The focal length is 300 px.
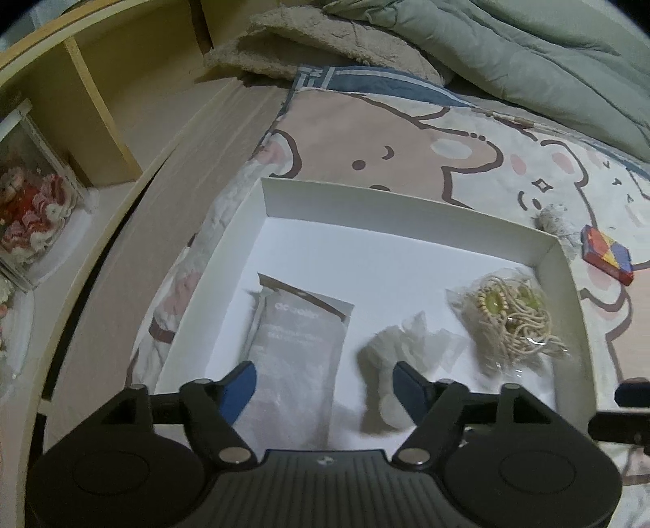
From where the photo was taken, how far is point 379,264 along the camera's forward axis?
28.1 centimetres

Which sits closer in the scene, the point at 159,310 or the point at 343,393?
the point at 343,393

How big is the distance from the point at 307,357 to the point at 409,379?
0.099 metres

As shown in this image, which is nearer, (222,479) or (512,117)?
(222,479)

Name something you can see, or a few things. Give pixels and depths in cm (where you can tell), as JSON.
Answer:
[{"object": "white box", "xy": [406, 207], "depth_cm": 27.0}, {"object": "crumpled wrapper", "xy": [389, 356]}, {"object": "grey packet", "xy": [300, 349], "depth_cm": 21.2}]

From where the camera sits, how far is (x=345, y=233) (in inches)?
11.79

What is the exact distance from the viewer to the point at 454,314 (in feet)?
0.832

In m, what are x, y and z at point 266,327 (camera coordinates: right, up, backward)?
(-0.042, -0.021, -0.219)

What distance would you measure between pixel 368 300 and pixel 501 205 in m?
0.243

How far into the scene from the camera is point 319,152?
1.219 feet

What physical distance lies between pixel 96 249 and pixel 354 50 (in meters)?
0.544

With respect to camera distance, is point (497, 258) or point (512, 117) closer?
point (497, 258)

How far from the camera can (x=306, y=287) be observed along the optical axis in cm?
26.8

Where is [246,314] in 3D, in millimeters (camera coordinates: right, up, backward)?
(-67, -14, -253)

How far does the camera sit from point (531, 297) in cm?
22.8

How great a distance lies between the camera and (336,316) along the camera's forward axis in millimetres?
234

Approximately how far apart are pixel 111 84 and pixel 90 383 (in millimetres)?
628

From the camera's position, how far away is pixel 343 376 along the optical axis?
22.3 centimetres
